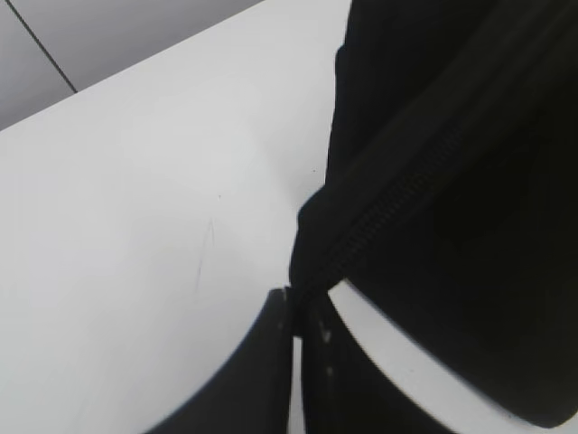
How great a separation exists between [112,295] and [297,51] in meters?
0.27

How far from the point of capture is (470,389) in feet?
0.81

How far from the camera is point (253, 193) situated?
1.114 feet

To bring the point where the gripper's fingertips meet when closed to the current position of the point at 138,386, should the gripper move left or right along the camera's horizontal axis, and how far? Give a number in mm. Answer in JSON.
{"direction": "left", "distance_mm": 96}

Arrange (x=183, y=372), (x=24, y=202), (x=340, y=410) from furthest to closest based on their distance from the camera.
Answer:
(x=24, y=202)
(x=183, y=372)
(x=340, y=410)

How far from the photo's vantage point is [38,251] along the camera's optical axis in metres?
0.35

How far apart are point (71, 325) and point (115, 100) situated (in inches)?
8.67

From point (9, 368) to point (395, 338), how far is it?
255mm

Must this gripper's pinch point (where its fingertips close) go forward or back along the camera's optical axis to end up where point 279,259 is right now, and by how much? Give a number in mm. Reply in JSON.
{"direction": "forward", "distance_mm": 184}

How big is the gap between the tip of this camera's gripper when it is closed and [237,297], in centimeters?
17.9

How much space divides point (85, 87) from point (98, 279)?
260mm

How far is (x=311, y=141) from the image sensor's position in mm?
358

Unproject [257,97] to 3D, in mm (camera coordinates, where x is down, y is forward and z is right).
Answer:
(-96, 397, -30)

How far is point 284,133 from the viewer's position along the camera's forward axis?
0.37 m

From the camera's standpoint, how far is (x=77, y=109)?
433 mm

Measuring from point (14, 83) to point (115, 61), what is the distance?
101 mm

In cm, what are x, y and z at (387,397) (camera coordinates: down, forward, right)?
(3.1, 7.1, 1.5)

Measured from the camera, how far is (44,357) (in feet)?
0.98

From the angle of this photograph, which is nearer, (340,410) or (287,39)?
(340,410)

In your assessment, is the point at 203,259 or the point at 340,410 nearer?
the point at 340,410

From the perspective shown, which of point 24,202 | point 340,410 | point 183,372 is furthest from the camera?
point 24,202

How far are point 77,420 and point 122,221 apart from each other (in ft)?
0.46

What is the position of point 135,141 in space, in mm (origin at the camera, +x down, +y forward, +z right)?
(-56, 393, -138)

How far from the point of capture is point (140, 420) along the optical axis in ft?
0.86

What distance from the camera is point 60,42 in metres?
0.44

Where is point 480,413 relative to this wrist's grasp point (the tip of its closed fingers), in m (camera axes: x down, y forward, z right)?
(0.079, 0.119, 0.099)

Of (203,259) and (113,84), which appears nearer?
(203,259)
